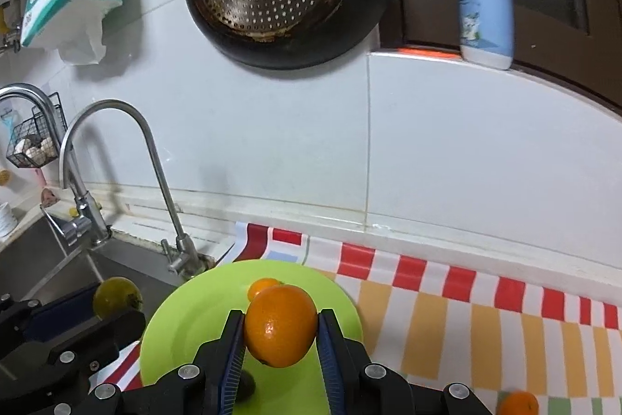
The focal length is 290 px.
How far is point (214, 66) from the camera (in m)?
0.29
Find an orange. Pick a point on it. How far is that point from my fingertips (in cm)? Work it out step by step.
Where the fingertips would meet: pixel (283, 319), depth ≈ 12.9 cm
Orange: pixel (280, 326), depth ≈ 10.4 cm
Ahead = object depth - fingertip depth = 10.4 - 12.9 = -2.5 cm
Right of the fingertips ≈ -0.1 cm
Down from the fingertips ≈ -0.5 cm
Straight-line distance = sqrt(ahead^2 + right^2 + down^2) = sqrt((-2.5)^2 + (-0.1)^2 + (-0.5)^2) = 2.6 cm
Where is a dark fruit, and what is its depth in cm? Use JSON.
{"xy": [247, 386], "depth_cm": 21.3}
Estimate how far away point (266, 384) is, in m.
0.23
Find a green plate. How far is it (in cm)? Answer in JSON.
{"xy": [184, 340], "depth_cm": 27.4}
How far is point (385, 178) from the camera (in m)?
0.30
